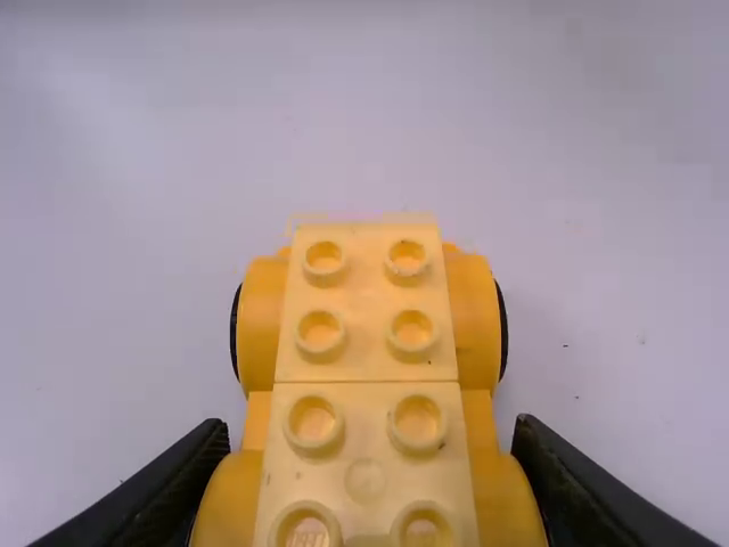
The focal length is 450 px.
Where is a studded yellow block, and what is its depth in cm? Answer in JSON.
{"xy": [366, 460], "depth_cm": 7.1}
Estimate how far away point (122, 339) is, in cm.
12.7
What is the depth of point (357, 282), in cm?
8.9
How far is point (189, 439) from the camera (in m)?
0.081
